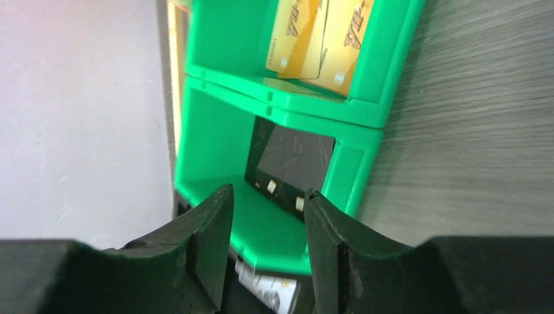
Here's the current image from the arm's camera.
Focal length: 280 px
**Question:** What left-right shift would put the TCP in line with the dark card seen at (x=289, y=156) in inches?
**Answer:** right by 0.7

**Question:** After going 5 inches forward, am I still short of the dark card seen at (x=289, y=156)?
**Answer:** Nope

